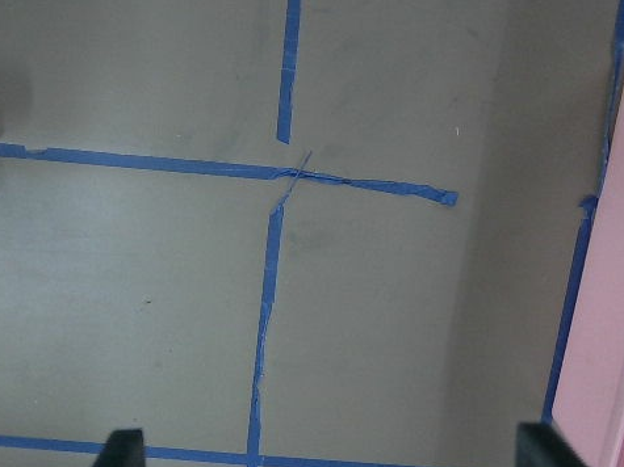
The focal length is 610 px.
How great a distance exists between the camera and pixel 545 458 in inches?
5.21

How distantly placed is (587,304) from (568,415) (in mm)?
86

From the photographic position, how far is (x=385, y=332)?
48.6 centimetres

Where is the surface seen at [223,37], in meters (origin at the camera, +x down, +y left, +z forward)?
(-0.140, 0.063, 0.430)

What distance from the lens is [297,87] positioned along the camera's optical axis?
0.441 m

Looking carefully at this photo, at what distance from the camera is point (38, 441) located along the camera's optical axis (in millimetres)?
488

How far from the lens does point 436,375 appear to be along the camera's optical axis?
0.497 meters

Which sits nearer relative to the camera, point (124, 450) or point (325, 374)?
point (124, 450)

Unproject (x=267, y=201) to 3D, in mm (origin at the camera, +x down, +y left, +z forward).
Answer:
(-24, 34, 457)

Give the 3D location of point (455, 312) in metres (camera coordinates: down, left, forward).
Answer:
(0.062, -0.112, 0.486)

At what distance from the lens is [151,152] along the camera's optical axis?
444mm

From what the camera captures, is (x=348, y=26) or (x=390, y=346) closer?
(x=348, y=26)

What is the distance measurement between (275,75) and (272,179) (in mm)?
76

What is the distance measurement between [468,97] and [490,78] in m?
0.021

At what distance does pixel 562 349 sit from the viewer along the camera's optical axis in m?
0.499

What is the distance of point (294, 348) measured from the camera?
0.484m

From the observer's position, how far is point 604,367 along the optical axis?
1.412ft

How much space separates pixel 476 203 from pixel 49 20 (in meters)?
0.339

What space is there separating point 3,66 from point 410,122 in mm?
297

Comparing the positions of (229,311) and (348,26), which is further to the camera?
(229,311)

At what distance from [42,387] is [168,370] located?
0.102 meters

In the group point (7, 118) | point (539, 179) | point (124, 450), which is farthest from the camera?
point (539, 179)

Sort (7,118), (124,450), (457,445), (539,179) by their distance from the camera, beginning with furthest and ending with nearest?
1. (457,445)
2. (539,179)
3. (7,118)
4. (124,450)
